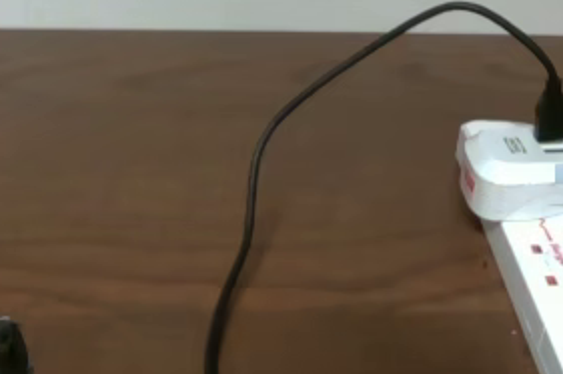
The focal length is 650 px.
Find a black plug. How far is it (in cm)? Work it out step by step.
Location: (553, 107)
Edge pixels: (551, 79), (551, 143)
Apparent size = 143 - 79 = 64 px
Actual size ≈ 3.4 cm
Depth = focal length × actual size / apparent size = 650 × 3.4 / 64 = 34.5 cm
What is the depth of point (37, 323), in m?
0.309
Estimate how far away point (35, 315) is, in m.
0.312
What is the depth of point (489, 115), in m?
0.491
